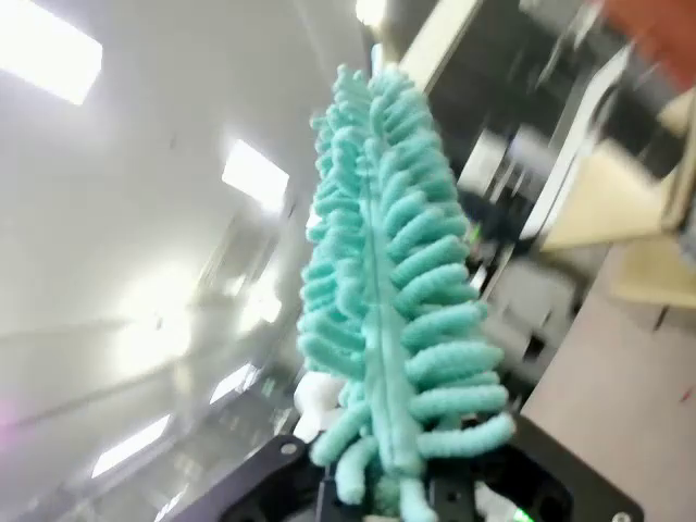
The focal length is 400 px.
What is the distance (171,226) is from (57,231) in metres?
0.877

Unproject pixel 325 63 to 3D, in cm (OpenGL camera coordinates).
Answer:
(-12.8, 173.9, -298.4)

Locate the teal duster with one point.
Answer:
(392,326)

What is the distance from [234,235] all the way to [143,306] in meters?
1.034

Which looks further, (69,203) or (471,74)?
(471,74)

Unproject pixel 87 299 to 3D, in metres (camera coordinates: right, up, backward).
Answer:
(-1.417, -0.148, -1.903)

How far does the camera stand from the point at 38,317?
5.197ft

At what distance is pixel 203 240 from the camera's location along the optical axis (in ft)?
9.189

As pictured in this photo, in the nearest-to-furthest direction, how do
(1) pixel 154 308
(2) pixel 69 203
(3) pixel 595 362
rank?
(3) pixel 595 362 < (2) pixel 69 203 < (1) pixel 154 308

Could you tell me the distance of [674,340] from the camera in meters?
0.582

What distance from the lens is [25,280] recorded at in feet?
4.723

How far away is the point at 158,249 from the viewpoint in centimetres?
234.3

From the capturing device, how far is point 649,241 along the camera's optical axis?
1.858 ft

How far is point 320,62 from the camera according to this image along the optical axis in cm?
291.3

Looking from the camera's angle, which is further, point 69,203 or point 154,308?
point 154,308

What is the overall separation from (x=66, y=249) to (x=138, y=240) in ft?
1.728

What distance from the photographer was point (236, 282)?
3.549 meters

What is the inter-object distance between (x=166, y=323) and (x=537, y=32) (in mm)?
6431
